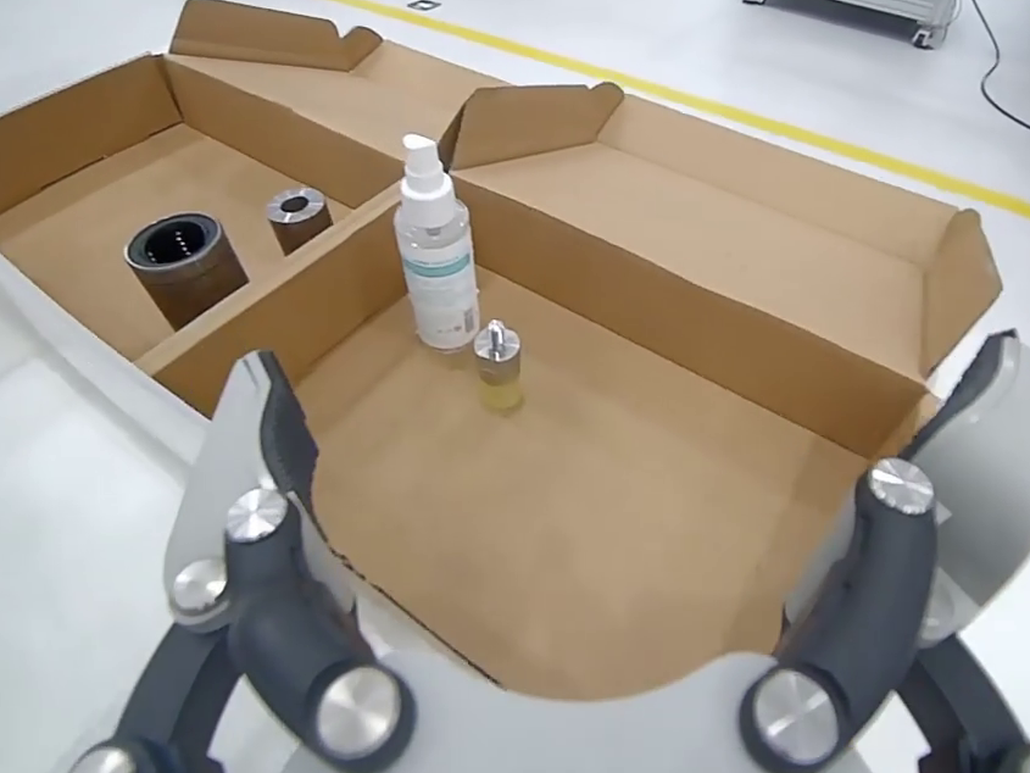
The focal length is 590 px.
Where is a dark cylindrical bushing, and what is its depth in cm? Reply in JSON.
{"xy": [182, 259], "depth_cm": 34.0}
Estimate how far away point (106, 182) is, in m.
0.47
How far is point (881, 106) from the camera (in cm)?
208.4
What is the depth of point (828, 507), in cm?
31.3
